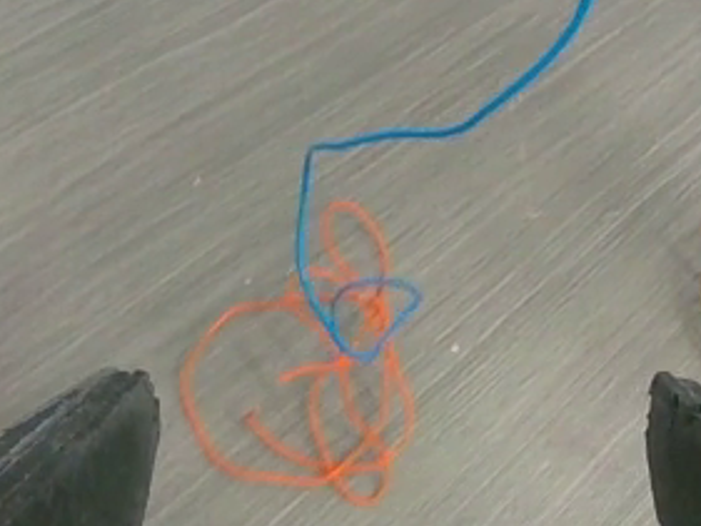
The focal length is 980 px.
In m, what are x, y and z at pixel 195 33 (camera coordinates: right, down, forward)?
(-0.081, -0.121, 0.526)

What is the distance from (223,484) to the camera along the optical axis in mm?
438

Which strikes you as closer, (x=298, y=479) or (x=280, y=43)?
(x=298, y=479)

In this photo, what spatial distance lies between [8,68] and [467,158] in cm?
23.9

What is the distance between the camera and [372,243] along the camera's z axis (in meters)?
0.504

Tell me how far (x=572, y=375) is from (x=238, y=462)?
179 millimetres

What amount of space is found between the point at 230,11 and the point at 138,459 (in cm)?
43.0

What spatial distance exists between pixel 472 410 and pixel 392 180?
12.9 cm

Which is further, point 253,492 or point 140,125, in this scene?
point 140,125

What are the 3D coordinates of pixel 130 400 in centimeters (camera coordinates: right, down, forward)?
(-3.0, 1.9, 13.8)

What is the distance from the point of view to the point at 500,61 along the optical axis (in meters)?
0.572

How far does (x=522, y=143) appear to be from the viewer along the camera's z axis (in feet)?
1.813

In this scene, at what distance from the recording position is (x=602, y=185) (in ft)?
1.822

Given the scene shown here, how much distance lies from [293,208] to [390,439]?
12.6cm

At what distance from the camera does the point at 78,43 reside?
506 millimetres

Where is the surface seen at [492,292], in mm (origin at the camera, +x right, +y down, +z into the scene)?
(75, 16, 510)

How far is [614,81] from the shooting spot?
0.588m

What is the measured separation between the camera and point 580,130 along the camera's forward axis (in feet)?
1.859

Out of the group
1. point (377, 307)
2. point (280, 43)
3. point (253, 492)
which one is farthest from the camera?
point (280, 43)

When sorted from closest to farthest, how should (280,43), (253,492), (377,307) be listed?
(253,492)
(377,307)
(280,43)

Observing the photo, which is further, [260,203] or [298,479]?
[260,203]

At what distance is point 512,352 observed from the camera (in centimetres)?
49.9

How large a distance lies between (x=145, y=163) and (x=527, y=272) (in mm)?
204
